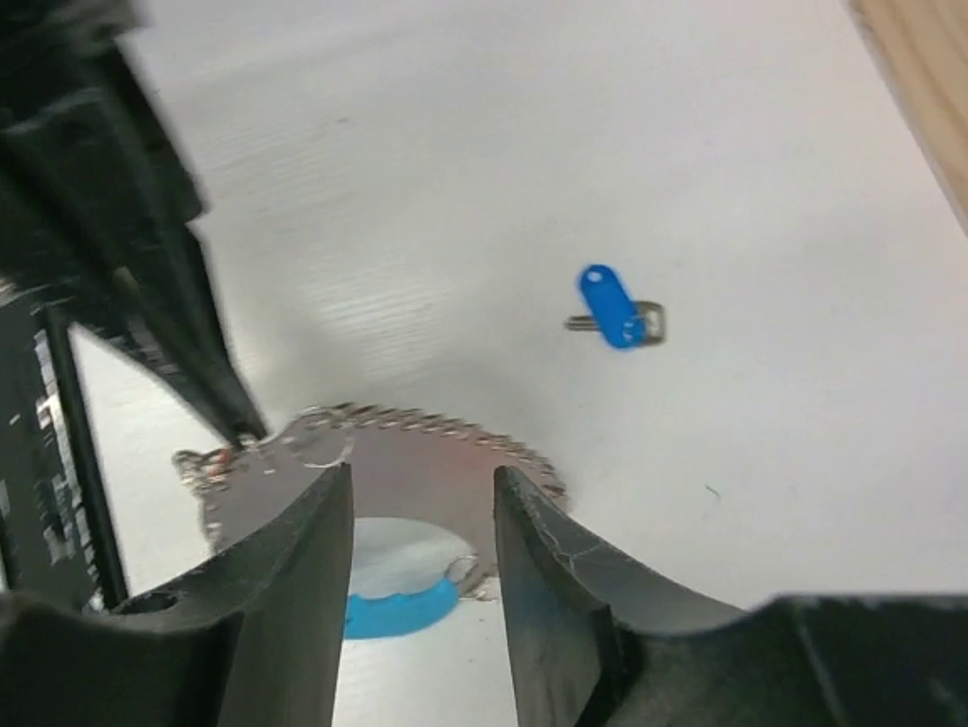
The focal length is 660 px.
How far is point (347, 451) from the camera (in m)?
0.240
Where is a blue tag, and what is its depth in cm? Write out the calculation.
Pixel: (612, 309)
Edge pixels: (588, 267), (634, 347)
Span in pixels = √((634 - 588)² + (347 - 267)²) = 92 px
Physical span ≈ 4.9 cm
Depth = focal length × physical span / span in pixels = 660 × 4.9 / 92 = 35.2 cm
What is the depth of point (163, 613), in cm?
6.7
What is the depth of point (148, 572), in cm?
33.8
